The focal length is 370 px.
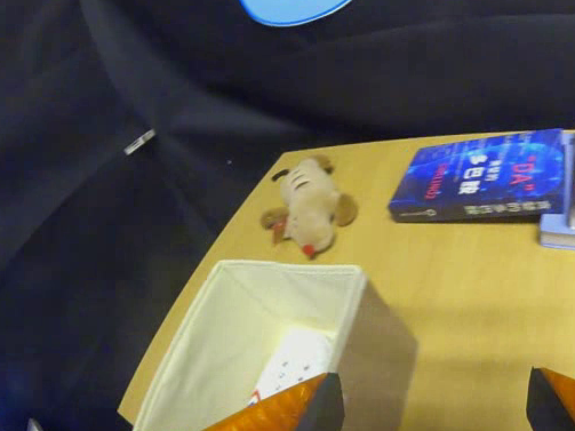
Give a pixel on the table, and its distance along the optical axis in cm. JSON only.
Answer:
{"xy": [495, 319], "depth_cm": 36.3}

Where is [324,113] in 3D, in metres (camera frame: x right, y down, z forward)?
(0.077, -0.286, 0.902)

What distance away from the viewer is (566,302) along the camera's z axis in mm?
324

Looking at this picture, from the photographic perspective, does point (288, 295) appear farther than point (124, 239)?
No

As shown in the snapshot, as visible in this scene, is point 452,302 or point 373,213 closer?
point 452,302

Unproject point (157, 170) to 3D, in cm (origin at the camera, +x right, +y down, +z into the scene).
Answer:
(-44.5, -16.4, 119.5)

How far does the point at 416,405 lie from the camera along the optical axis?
337 mm

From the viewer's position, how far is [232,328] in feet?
1.412

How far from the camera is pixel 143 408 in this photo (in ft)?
1.028

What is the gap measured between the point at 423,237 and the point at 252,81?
67.2cm

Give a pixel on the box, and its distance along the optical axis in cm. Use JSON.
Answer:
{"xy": [232, 308], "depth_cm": 43.7}

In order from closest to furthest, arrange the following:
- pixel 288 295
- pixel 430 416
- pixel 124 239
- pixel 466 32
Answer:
pixel 430 416 < pixel 288 295 < pixel 466 32 < pixel 124 239

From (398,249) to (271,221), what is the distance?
24.3cm

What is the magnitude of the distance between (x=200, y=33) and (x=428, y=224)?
2.691ft

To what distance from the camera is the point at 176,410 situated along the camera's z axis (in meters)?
0.341

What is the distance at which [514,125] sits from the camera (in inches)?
26.17

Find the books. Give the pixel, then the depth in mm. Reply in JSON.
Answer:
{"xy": [552, 182], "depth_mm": 386}

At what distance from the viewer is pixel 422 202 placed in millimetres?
521

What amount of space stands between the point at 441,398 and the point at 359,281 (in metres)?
0.184

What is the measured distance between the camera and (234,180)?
124.5cm
